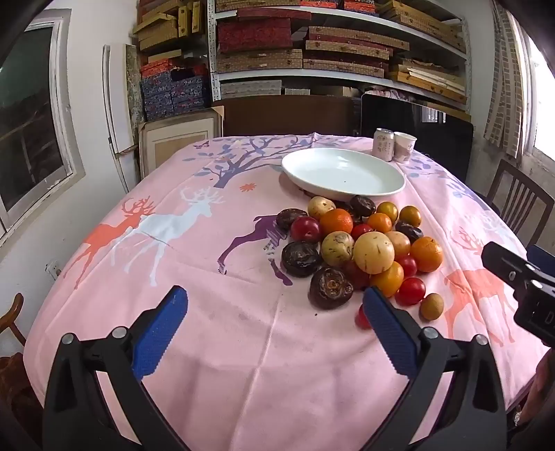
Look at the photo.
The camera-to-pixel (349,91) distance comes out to 1.133 m.
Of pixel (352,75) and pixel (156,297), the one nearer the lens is pixel (156,297).
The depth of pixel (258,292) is 0.215 m.
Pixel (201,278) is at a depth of 0.228 m.
